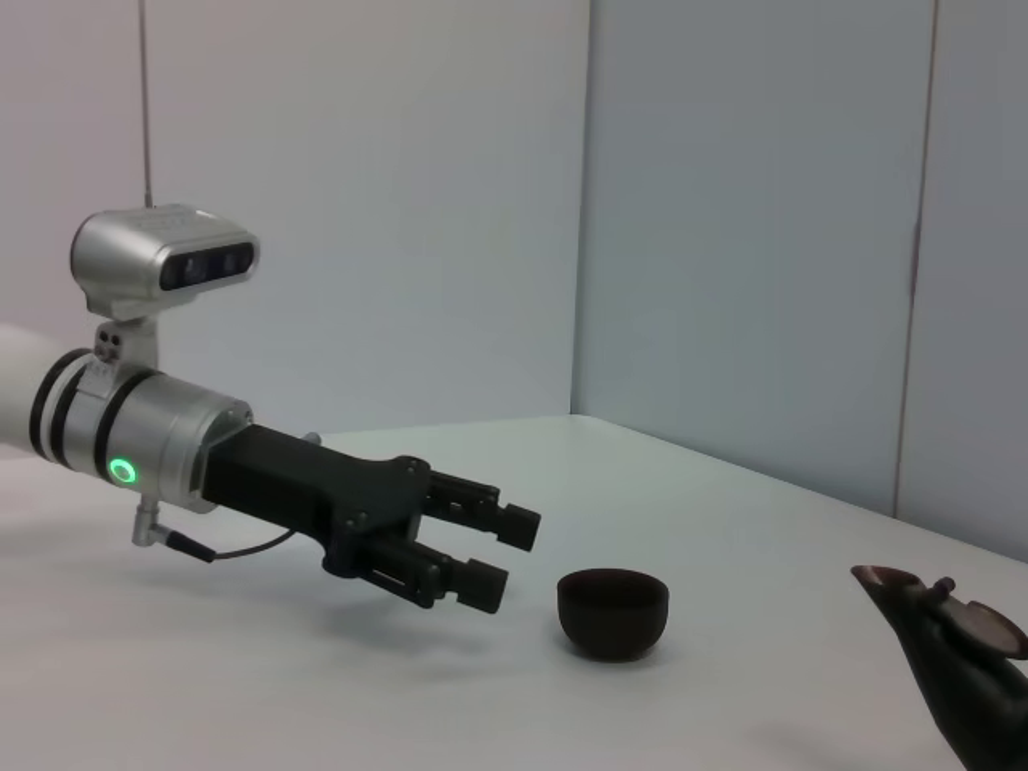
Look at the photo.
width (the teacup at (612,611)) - 4.7 cm
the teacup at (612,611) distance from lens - 41.6 cm
